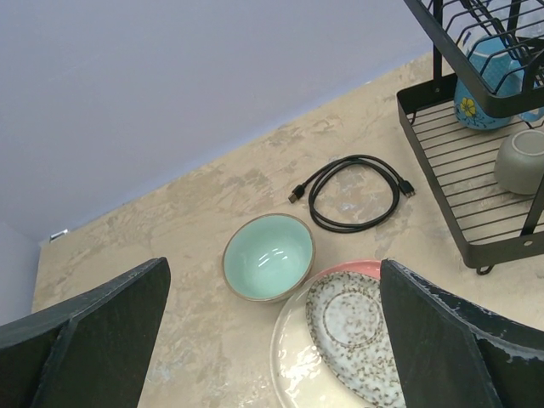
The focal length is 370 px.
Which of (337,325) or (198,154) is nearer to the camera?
(337,325)

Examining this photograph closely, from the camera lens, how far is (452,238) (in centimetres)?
44.1

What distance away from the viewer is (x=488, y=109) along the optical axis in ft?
0.791

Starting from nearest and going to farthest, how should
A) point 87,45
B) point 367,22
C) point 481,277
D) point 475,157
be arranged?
point 481,277
point 475,157
point 87,45
point 367,22

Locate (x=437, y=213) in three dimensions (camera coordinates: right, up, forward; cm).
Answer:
(21.7, -1.3, 46.9)

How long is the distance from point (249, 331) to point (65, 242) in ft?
1.438

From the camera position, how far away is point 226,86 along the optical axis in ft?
2.058

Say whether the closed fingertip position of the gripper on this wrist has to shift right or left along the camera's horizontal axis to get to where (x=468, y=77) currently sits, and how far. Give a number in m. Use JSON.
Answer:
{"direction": "right", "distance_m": 0.143}

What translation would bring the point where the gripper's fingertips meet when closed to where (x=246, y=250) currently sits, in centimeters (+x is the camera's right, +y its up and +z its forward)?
(-3.4, -3.5, 33.3)

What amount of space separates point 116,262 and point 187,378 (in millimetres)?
255

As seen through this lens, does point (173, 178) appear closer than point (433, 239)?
No

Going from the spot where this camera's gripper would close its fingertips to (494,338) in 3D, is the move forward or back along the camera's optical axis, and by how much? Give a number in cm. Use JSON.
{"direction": "back", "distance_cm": 8.0}

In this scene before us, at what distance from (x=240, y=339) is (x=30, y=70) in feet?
1.560

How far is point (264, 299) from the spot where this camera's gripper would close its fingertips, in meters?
0.284

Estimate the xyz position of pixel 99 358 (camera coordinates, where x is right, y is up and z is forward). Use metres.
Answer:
(-0.044, -0.040, 0.096)

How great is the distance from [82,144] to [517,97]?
2.042 feet

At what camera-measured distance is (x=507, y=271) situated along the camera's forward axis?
1.299 feet

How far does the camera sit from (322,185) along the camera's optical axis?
561 mm

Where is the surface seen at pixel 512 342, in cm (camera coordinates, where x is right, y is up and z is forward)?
(4.4, -2.6, 6.5)

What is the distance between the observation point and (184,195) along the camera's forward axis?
26.06 inches

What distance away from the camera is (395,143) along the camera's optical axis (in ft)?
1.858

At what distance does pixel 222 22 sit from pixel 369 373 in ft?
1.701

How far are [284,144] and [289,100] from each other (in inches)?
3.49

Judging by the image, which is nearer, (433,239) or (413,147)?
(433,239)

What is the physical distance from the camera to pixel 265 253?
48.6 centimetres

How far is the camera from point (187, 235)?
23.60 inches

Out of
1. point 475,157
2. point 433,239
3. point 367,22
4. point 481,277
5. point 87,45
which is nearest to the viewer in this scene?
point 481,277
